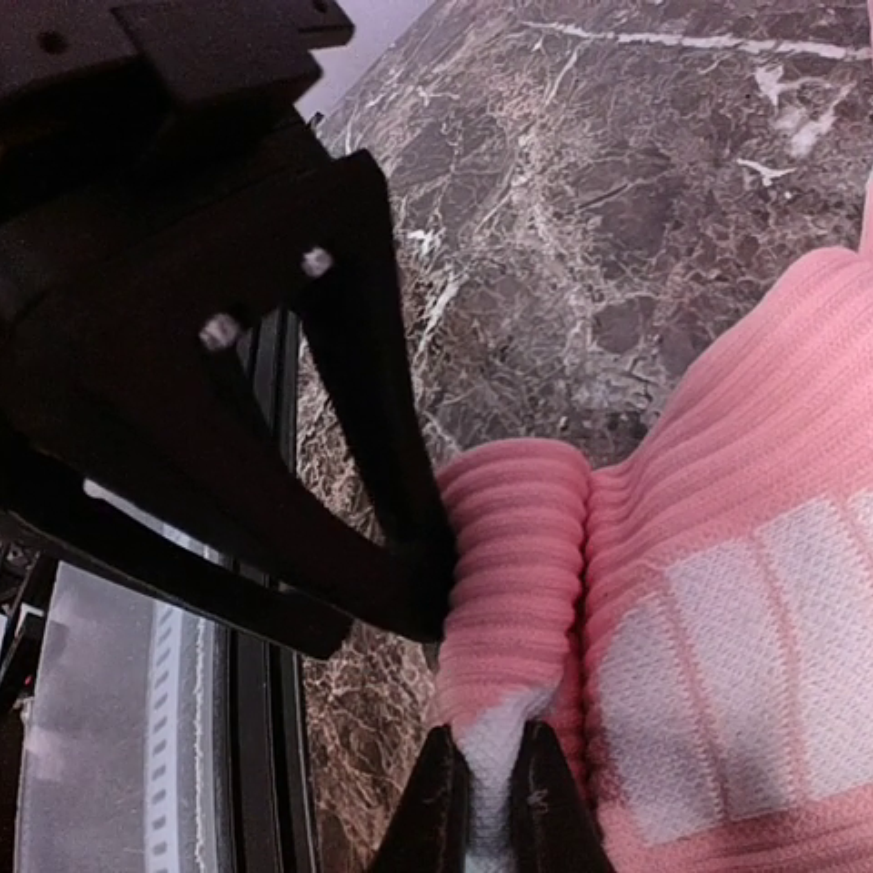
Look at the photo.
Is the pink sock at (830, 662) positioned less than 0.03 m from the arm's fingertips? (Y/N)
N.
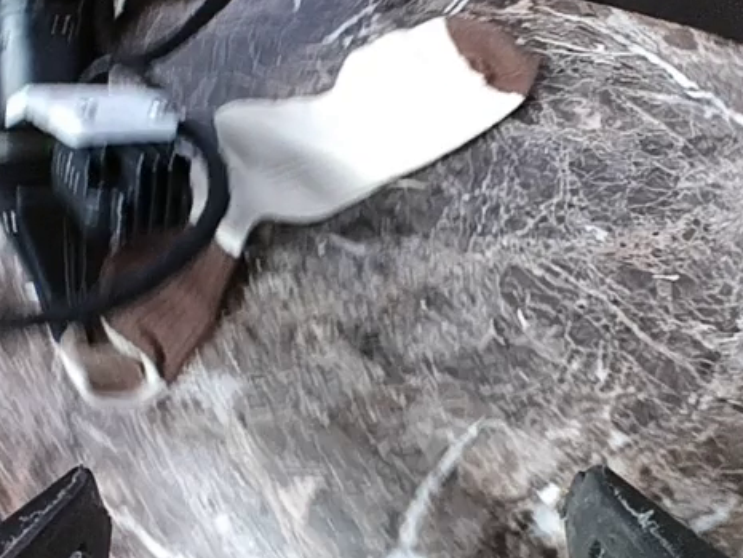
Is the sock at (427, 87) positioned less than 0.4 m from the arm's fingertips? (Y/N)
Y.
